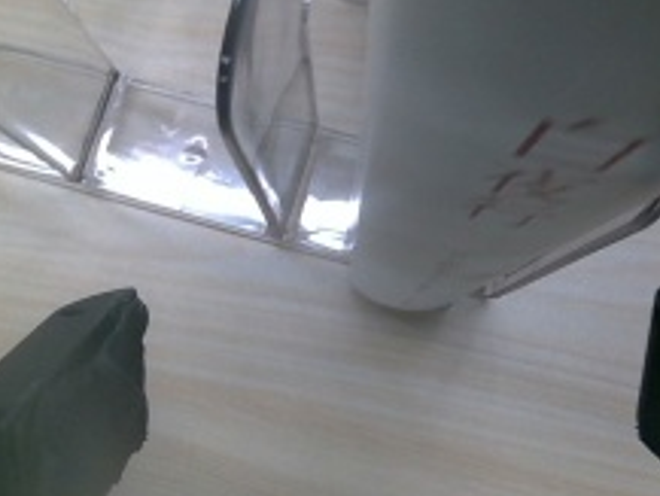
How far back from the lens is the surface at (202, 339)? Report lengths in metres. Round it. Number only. 0.24
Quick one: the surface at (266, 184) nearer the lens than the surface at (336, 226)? yep
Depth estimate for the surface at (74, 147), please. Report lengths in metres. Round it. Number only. 0.26
